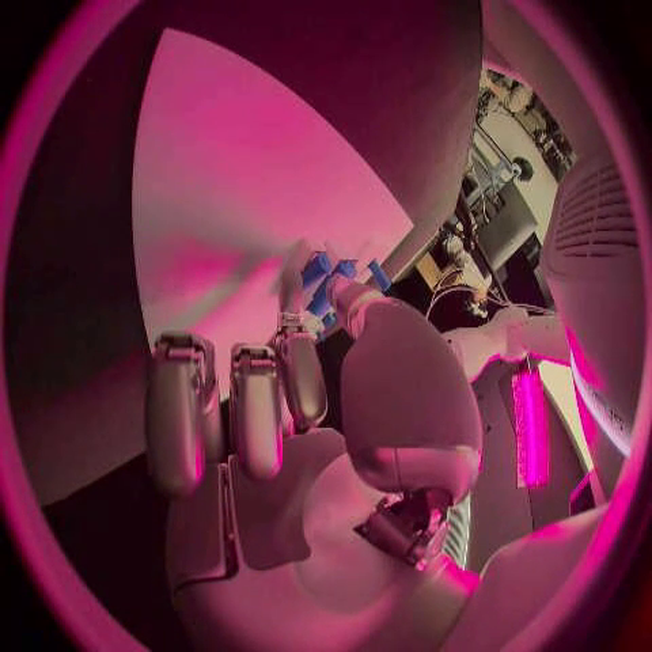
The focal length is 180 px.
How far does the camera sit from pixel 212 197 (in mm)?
66

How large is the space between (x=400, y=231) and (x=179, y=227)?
30.0cm

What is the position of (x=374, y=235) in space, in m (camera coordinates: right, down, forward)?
(0.067, -0.089, 0.213)

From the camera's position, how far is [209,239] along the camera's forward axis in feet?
0.262

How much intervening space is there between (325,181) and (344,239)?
7.4 cm

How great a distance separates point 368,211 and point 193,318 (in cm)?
16.7

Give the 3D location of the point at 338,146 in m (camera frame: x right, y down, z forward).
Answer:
(0.010, -0.082, 0.086)

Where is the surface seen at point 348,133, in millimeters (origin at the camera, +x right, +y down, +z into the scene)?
(16, -88, 83)

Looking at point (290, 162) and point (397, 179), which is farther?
point (397, 179)

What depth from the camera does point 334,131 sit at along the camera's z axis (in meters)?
0.077

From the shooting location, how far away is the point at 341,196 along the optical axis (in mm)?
122

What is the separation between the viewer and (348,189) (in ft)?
0.396

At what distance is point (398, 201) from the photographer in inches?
7.39

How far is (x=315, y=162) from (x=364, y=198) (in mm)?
69

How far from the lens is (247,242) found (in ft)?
0.327

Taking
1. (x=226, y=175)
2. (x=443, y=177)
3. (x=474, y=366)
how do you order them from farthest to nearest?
(x=474, y=366) → (x=443, y=177) → (x=226, y=175)

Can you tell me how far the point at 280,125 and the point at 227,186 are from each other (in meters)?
0.032

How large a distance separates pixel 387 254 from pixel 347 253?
0.155m

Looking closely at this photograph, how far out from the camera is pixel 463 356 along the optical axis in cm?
32.8

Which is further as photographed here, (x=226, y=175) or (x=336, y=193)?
(x=336, y=193)

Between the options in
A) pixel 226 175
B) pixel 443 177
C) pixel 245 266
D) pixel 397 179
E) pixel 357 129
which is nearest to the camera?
pixel 226 175

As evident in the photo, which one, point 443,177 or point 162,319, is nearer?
point 162,319

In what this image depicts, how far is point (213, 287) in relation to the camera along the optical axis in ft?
0.346
